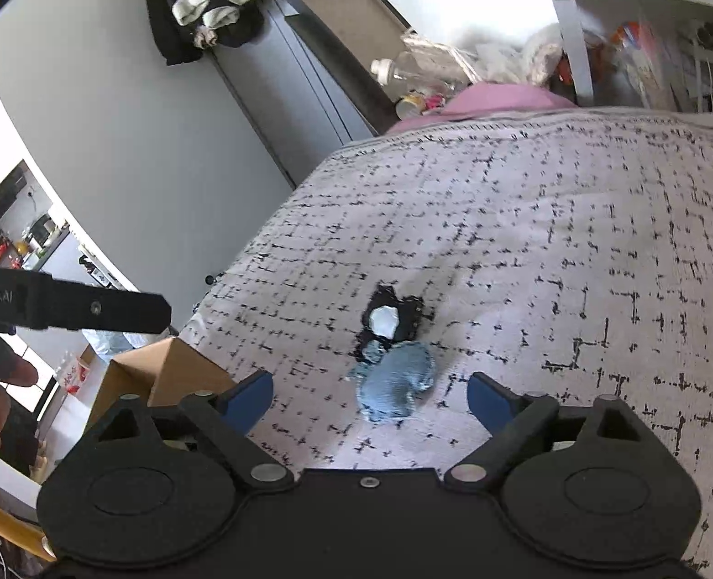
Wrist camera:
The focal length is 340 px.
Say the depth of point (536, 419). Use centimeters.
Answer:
Maybe 7.1 cm.
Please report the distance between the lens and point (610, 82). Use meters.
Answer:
The depth is 0.559 m.
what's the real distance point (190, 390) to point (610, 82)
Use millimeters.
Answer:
Just about 1036 mm.
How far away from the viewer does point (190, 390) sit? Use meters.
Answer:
0.265 m or so.
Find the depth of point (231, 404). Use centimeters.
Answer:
10.0 cm.
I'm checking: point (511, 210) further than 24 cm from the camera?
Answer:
yes
